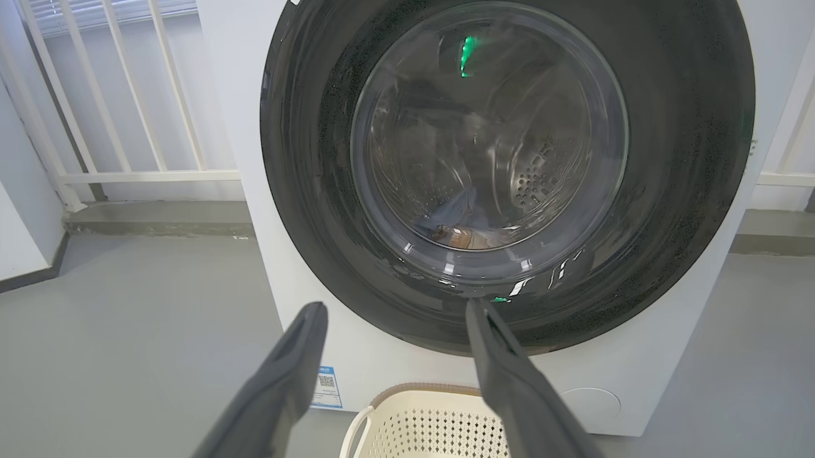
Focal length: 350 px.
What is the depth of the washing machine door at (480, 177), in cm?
33.2
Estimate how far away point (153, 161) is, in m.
1.12
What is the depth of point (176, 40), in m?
0.93
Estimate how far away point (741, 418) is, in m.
0.56
